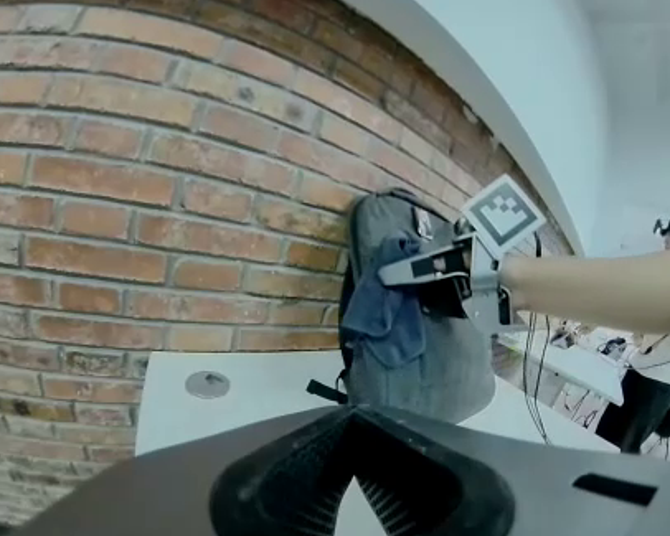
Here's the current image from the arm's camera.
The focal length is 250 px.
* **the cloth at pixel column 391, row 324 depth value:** 11.6 inches
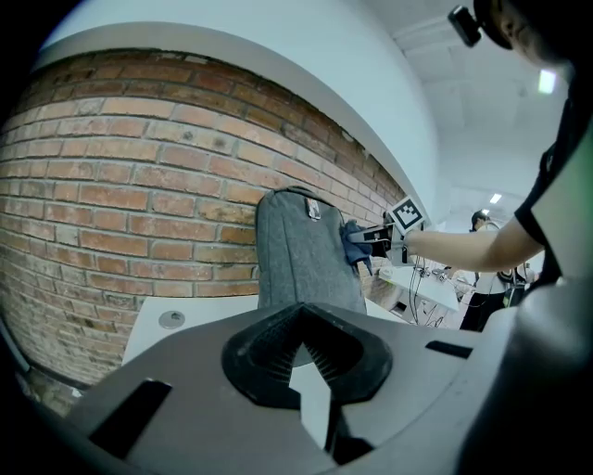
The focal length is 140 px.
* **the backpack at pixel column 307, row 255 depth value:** 11.1 inches
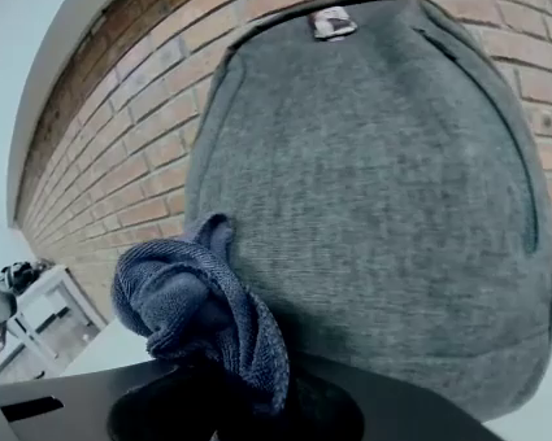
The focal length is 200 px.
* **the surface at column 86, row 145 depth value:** 17.1 inches
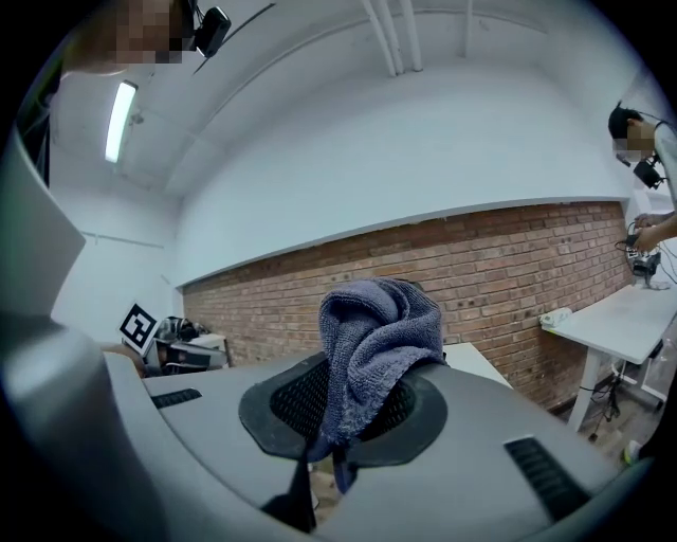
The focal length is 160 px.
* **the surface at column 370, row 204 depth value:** 31.2 inches
